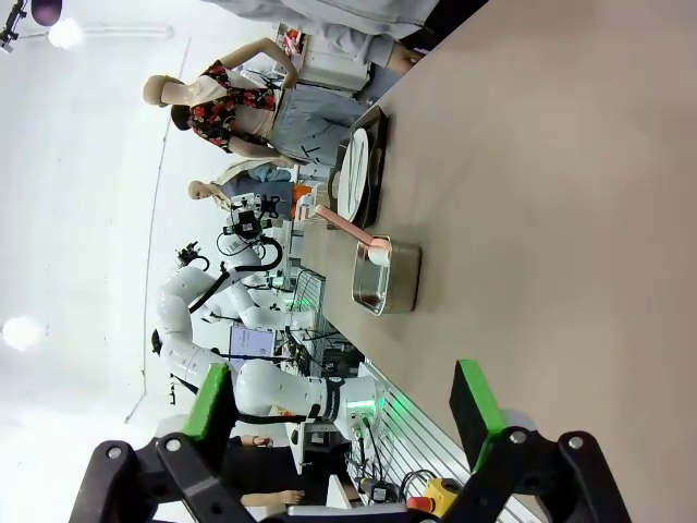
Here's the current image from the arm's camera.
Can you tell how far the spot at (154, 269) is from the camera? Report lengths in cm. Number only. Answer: 467.5
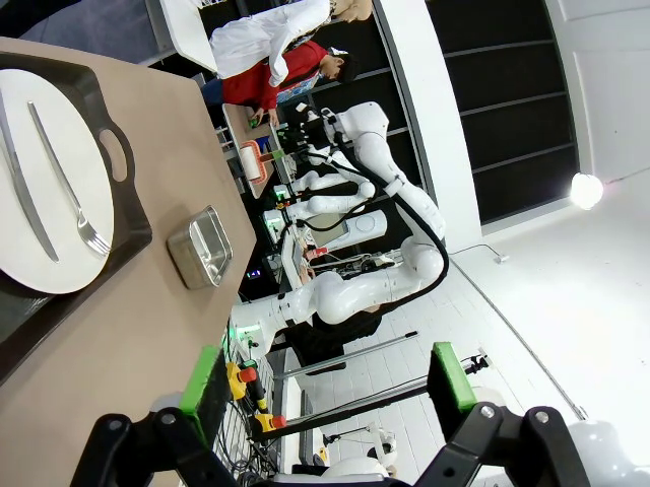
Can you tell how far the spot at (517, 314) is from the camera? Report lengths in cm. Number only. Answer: 342.1
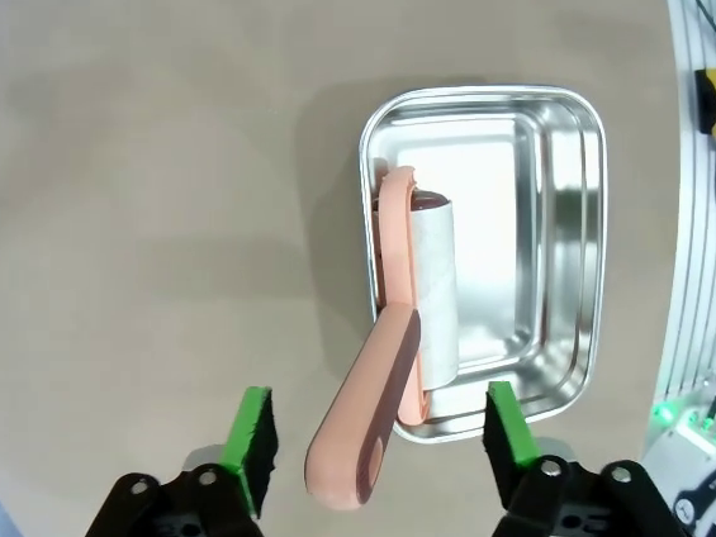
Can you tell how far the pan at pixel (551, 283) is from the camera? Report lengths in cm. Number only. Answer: 27.1
